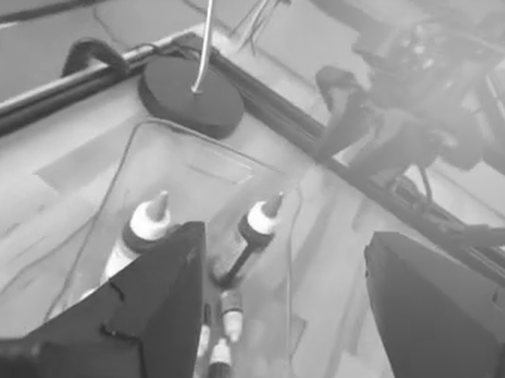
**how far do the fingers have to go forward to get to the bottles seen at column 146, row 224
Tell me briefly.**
Around 22.8 cm to go.

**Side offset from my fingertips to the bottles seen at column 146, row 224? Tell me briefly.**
My estimate is 8.7 cm left.

